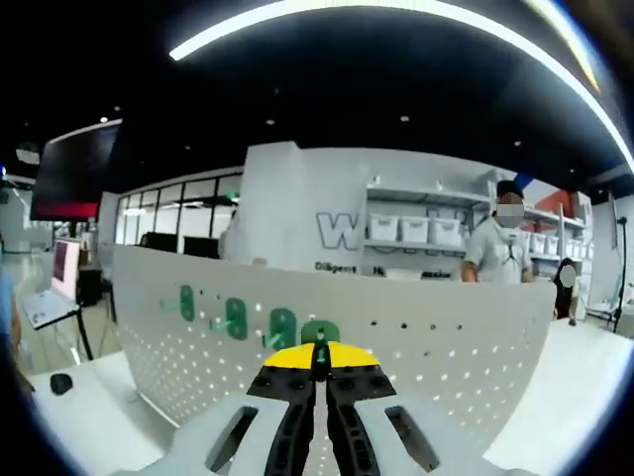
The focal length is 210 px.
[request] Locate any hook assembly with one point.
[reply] x=320, y=337
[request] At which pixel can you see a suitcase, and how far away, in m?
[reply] The camera can't see the suitcase from here.
